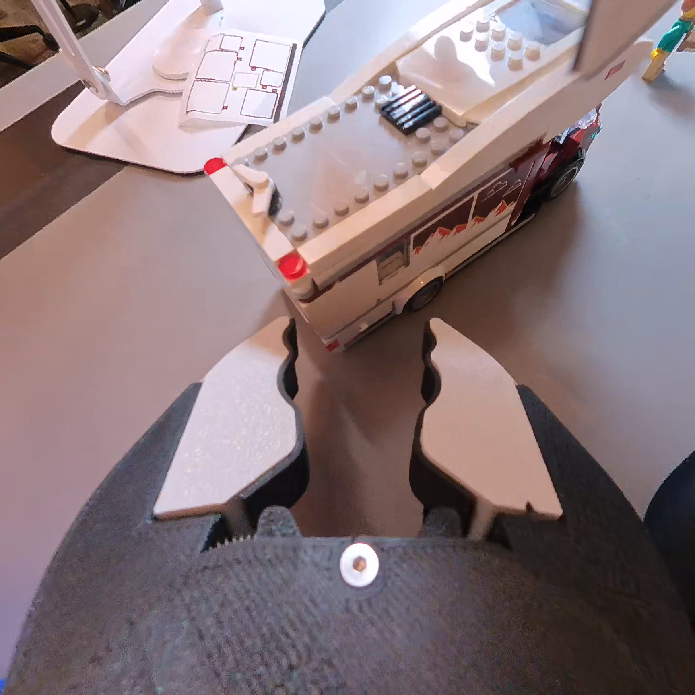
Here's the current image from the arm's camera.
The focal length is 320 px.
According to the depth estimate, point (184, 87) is 25 centimeters from the camera.
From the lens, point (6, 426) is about 19 centimeters away.
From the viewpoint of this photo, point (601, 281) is 16 centimeters away.
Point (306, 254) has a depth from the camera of 10 centimeters.
